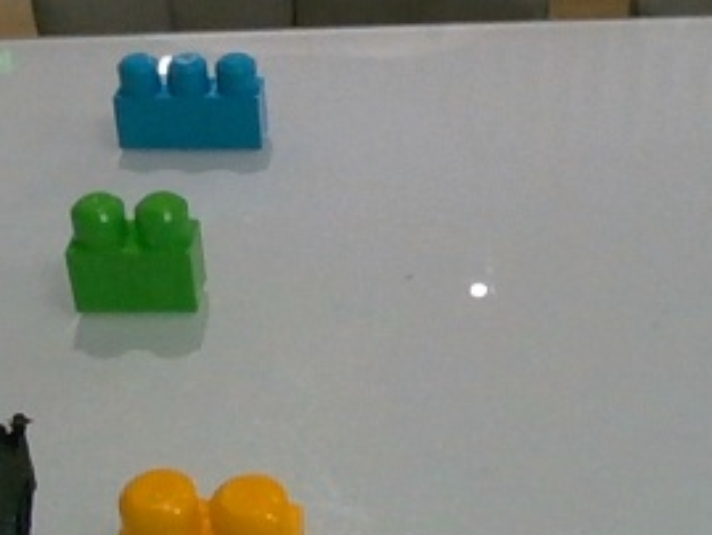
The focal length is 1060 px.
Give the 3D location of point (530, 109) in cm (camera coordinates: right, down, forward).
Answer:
(12.5, -11.4, 75.6)

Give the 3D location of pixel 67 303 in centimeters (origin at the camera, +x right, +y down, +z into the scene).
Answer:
(-15.3, 1.8, 55.9)

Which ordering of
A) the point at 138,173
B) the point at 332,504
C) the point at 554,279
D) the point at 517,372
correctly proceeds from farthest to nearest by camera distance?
1. the point at 138,173
2. the point at 554,279
3. the point at 517,372
4. the point at 332,504

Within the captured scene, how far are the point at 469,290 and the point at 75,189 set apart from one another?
26.4cm

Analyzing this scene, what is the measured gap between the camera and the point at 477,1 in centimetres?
97.0

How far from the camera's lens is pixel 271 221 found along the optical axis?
62.6 cm

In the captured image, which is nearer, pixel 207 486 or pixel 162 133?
pixel 207 486

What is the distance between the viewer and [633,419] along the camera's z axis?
47.9cm

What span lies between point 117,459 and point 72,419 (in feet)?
0.121

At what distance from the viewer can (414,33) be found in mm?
893

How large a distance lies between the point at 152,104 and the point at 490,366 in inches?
11.77

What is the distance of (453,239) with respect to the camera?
0.608 metres

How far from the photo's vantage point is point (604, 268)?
58.0 cm

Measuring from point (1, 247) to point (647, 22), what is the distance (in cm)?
58.1

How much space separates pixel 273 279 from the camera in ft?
1.887

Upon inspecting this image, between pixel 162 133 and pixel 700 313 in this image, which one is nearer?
pixel 700 313

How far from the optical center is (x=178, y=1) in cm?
104.2

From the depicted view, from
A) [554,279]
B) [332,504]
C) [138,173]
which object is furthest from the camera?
[138,173]

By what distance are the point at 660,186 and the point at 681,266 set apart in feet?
0.298

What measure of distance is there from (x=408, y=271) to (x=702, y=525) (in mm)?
211

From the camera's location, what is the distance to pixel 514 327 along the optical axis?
53.7 cm

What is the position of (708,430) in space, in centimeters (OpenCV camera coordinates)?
(15.4, 7.1, 47.2)

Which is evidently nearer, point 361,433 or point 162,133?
point 361,433
